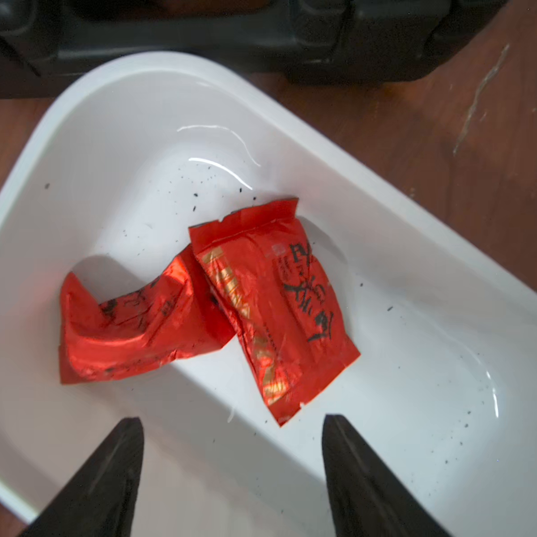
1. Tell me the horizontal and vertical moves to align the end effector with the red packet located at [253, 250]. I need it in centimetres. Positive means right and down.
(+0.7, -3.3)
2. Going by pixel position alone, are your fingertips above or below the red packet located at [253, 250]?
below
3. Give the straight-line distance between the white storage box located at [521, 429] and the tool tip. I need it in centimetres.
16.0
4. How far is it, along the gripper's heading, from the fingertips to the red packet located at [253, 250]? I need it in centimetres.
5.9
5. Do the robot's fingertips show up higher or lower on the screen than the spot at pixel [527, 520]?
higher
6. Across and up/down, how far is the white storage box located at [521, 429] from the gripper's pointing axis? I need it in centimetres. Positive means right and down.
(+14.6, +5.1)
